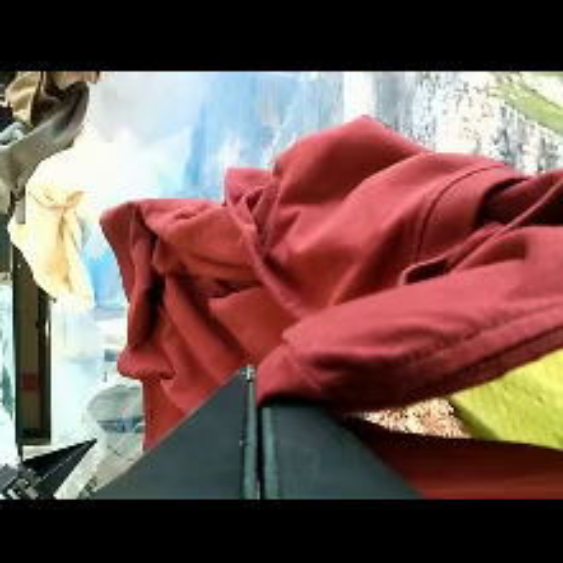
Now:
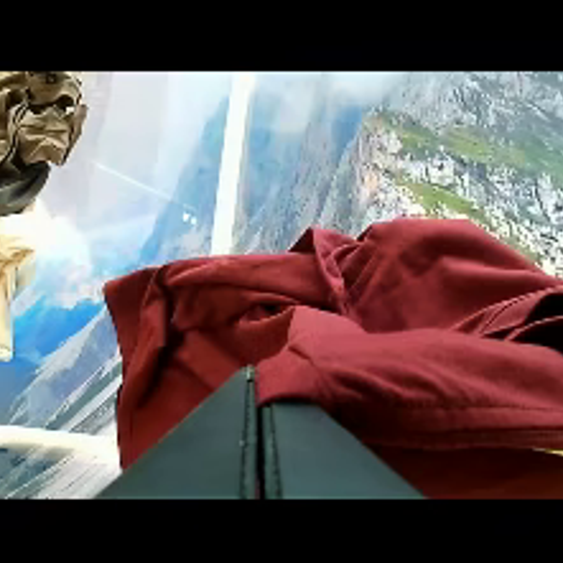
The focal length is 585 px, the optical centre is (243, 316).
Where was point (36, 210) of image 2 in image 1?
[86, 139]
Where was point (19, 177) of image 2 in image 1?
[59, 106]
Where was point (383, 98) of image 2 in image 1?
out of view
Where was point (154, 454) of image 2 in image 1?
on the gripper
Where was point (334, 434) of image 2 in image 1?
on the gripper
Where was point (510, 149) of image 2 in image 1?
out of view
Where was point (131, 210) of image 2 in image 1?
[165, 126]
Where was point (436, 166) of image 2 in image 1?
out of view
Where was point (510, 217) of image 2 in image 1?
out of view
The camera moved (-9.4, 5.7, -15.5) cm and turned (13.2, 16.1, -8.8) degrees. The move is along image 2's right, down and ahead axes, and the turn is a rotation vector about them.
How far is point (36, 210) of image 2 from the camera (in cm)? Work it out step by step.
Match in image 1: (86, 139)
Lens distortion: small
With the camera's turn undone = (86, 139) rotated by (-13.2, -16.1, 8.8) degrees = (-75, 231)
Disparity in x = -75 - 36 = -111 px
Pixels from centre = -75 - 243 = -318 px
Depth = (focal length * move right - pixels from centre * move ahead) / disparity = (585 * (-9.4) - (-318) * (-15.5)) / (-111) = (-5499 - 4929) / (-111) = -10428 / (-111) = 93.9 cm
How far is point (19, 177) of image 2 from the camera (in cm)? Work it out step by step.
Match in image 1: (59, 106)
Lens distortion: small
With the camera's turn undone = (59, 106) rotated by (-13.2, -16.1, 8.8) degrees = (-97, 192)
Disparity in x = -97 - 19 = -116 px
Pixels from centre = -97 - 243 = -340 px
Depth = (focal length * move right - pixels from centre * move ahead) / disparity = (585 * (-9.4) - (-340) * (-15.5)) / (-116) = (-5499 - 5270) / (-116) = -10769 / (-116) = 92.8 cm
